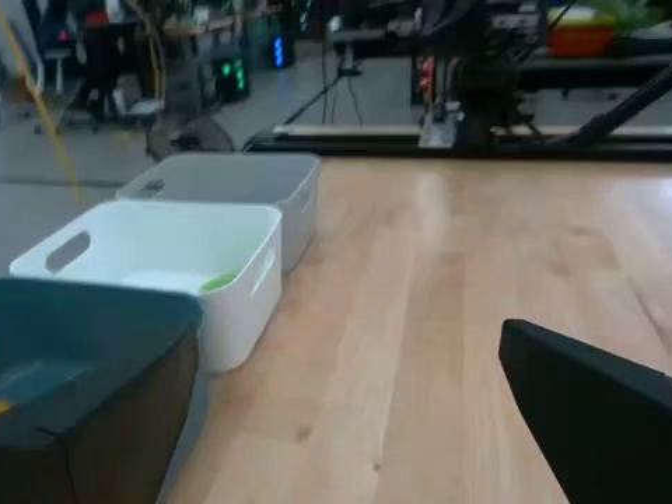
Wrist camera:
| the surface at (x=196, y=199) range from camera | 57 centimetres |
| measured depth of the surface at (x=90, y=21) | 382 centimetres |
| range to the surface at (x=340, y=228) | 53 centimetres |
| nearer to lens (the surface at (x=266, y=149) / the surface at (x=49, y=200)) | The surface at (x=266, y=149) |
